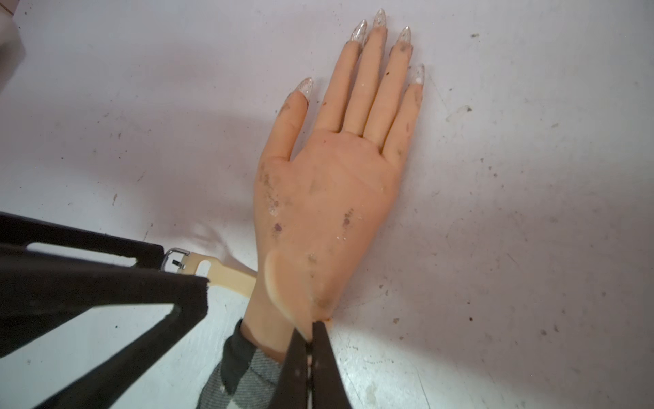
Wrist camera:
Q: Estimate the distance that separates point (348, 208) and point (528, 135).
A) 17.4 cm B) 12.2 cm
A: B)
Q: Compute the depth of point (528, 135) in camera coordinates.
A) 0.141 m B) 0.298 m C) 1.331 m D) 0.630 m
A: A)
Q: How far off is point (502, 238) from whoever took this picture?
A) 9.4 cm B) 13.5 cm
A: B)
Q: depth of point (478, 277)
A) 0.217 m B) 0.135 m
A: B)
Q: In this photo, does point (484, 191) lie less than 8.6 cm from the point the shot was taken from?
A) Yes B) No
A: B)
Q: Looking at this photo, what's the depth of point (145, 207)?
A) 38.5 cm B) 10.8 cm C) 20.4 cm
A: C)
